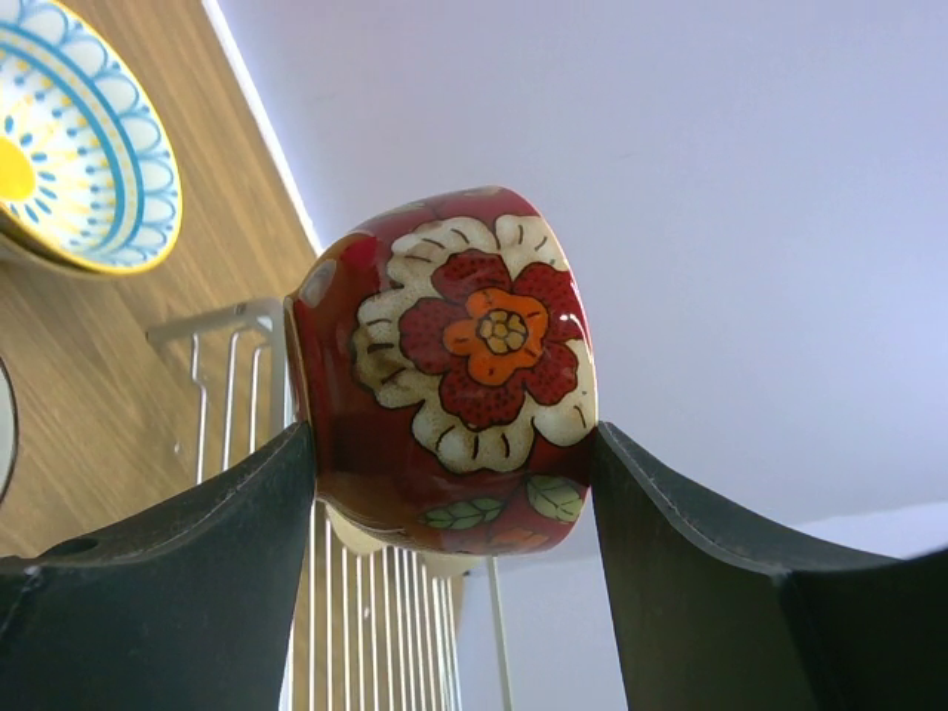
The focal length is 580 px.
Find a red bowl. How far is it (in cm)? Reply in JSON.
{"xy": [442, 371], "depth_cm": 13.4}
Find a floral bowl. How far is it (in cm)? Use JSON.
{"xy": [91, 184], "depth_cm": 29.7}
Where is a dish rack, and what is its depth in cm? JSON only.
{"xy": [374, 637], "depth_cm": 53.4}
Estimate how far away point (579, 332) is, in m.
0.139
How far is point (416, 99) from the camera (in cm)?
55.2
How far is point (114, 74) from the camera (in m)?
0.284
